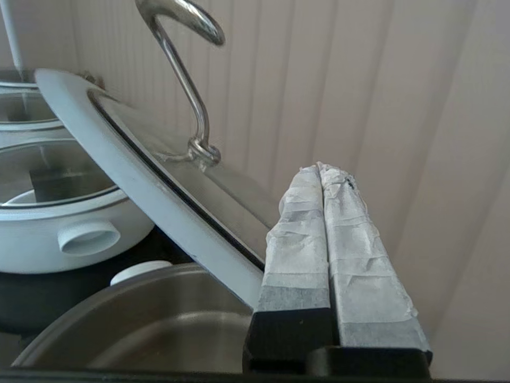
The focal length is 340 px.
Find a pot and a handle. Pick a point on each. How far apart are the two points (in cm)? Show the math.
Pot: pixel (47, 219), depth ≈ 45.9 cm
Handle: pixel (90, 237), depth ≈ 49.5 cm
Gap across the image ≈ 4.7 cm
Depth gap = 49.5 - 45.9 = 3.6 cm
Straight-line distance = sqrt(gap across the image^2 + depth gap^2) = sqrt(4.7^2 + 3.6^2) = 5.9 cm
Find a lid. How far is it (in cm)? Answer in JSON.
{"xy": [47, 174], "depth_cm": 62.4}
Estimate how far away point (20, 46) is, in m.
1.136
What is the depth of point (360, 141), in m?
0.367
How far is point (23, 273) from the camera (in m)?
0.497
